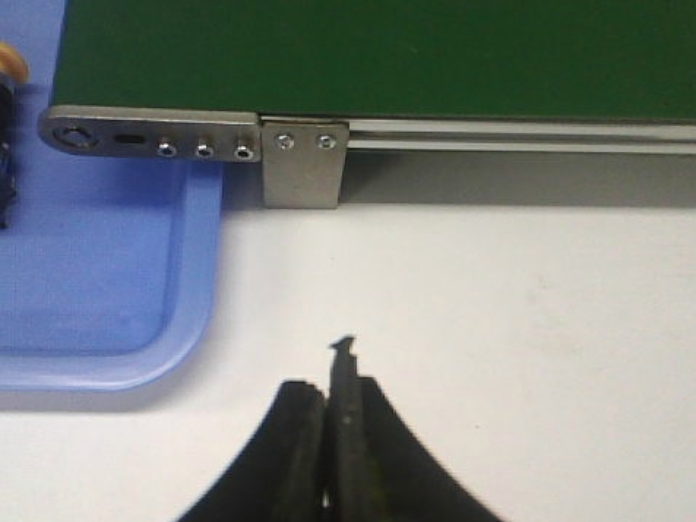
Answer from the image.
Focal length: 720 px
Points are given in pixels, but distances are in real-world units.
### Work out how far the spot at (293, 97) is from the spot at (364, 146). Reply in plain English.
The distance is about 0.036m.

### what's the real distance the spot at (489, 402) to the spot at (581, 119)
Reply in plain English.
Roughly 0.121m.

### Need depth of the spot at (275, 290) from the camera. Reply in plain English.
Around 0.315m.

